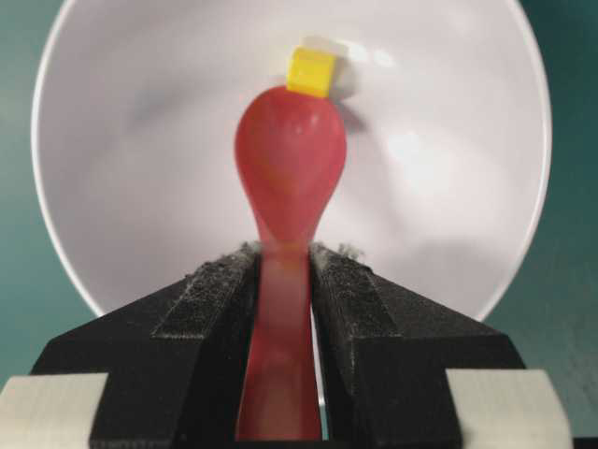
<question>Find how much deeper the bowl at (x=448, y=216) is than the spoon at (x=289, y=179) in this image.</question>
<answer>About 1.3 inches further away.</answer>
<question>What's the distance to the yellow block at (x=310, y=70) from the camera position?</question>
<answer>The depth is 7.8 inches.</answer>
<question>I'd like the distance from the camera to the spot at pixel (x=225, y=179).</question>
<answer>It's roughly 9.1 inches from the lens.</answer>
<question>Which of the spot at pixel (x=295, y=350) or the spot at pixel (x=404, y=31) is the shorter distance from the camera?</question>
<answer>Looks like the spot at pixel (x=295, y=350).</answer>
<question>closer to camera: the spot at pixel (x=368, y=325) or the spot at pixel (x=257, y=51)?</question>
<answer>The spot at pixel (x=368, y=325) is in front.</answer>
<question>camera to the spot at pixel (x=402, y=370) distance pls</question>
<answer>The depth is 3.1 inches.</answer>
